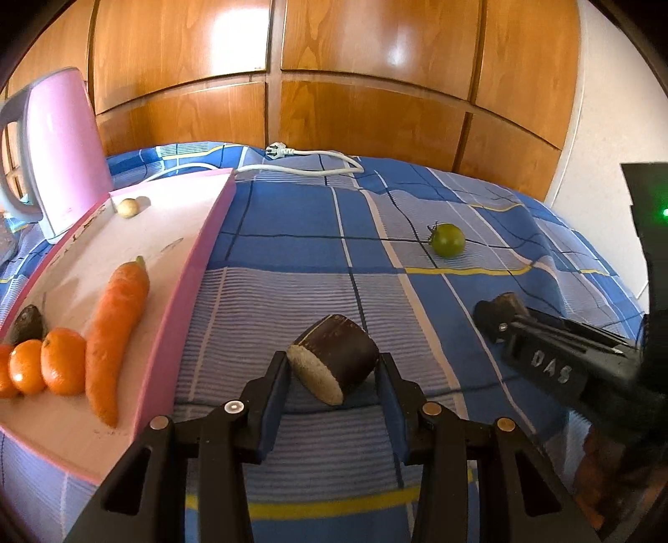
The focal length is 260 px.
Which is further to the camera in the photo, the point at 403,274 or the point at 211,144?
the point at 211,144

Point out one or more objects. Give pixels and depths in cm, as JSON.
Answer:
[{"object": "long orange carrot", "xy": [115, 330], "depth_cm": 9.8}, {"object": "pink tray", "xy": [184, 301], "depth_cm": 12.3}, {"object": "blue checked bed", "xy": [292, 259], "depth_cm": 19.4}]

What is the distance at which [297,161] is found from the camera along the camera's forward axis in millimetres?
344

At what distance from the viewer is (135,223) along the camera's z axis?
21.3cm

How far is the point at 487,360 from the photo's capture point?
5.41 inches

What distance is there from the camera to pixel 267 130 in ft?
1.234

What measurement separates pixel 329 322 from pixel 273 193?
0.211 metres

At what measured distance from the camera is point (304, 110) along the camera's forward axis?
359 millimetres

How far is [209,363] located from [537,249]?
0.336 m

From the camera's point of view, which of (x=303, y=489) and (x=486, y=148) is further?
(x=486, y=148)

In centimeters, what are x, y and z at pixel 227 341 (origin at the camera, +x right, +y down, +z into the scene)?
(-5.8, 2.8, 13.3)

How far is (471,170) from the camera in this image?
467mm

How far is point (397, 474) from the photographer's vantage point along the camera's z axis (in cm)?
8.8

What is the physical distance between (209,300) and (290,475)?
116mm

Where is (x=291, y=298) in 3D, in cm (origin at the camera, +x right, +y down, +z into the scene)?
(-2.6, 0.5, 16.4)

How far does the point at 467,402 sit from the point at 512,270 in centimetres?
17.7

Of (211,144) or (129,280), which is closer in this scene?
(129,280)

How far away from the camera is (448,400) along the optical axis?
0.381 ft
